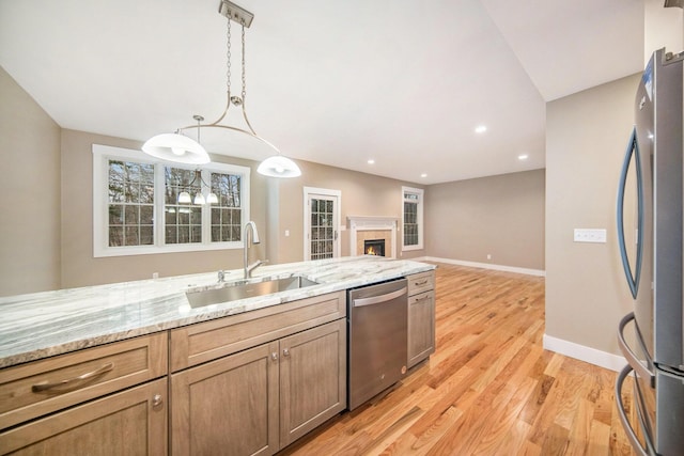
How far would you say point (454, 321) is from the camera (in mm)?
3102

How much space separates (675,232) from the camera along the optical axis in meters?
0.70

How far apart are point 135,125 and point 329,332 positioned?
395 cm

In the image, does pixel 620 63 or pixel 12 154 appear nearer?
pixel 620 63

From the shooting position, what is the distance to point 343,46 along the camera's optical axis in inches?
71.1

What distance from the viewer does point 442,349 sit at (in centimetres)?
244

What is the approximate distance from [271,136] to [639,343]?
13.2ft

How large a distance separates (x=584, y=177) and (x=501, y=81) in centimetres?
119

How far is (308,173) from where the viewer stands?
5211mm

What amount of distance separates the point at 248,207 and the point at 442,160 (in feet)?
14.2

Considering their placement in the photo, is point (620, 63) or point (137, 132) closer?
point (620, 63)

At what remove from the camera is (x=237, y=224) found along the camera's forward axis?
195 inches

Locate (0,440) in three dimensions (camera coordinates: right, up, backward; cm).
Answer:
(-102, -64, -70)

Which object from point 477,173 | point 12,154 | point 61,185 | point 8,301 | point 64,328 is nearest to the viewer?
point 64,328

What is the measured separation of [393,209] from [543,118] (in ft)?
14.1

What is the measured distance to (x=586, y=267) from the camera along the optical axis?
7.16ft

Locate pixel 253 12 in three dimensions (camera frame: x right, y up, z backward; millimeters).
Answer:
(-577, 1412, -1525)

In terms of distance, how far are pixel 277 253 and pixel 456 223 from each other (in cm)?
553

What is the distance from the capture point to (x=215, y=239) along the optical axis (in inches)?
185

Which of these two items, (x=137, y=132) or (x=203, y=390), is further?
(x=137, y=132)

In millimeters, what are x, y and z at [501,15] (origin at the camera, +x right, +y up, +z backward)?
(970, 1291, -1415)

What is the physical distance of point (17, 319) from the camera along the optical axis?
973mm

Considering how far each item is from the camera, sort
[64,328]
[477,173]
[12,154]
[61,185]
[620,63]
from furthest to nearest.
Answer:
[477,173]
[61,185]
[12,154]
[620,63]
[64,328]
